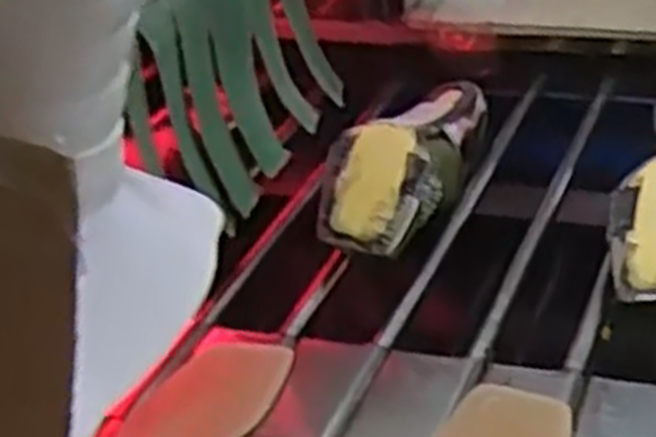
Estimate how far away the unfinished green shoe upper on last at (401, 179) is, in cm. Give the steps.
Opposite edges: (317, 236), (481, 90)
Real size ~ 16.2 cm
Apparent size = sqrt((481 - 317)**2 + (236 - 90)**2) = 220 px
Focal length ~ 1100 px
Distance = focal length * real size / apparent size = 1100 * 16.2 / 220 = 81.0 cm
